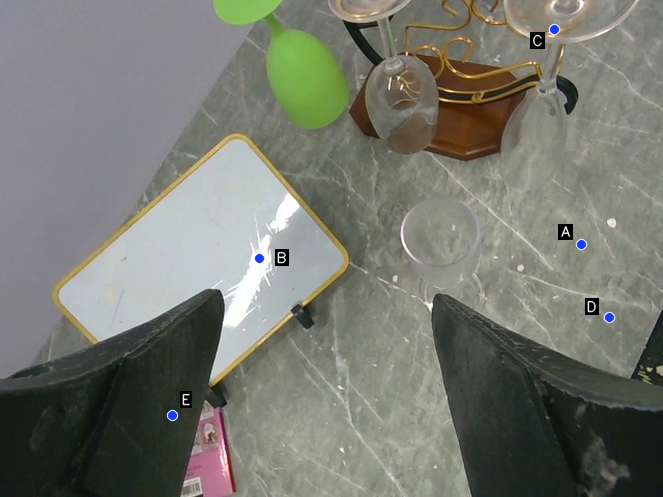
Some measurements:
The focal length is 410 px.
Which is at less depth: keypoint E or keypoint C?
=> keypoint E
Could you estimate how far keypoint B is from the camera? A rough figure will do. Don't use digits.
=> forty-nine centimetres
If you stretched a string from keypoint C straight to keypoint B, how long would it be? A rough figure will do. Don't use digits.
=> thirty-six centimetres
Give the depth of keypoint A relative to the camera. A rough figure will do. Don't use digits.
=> forty-four centimetres
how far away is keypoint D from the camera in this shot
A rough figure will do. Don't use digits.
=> forty-one centimetres
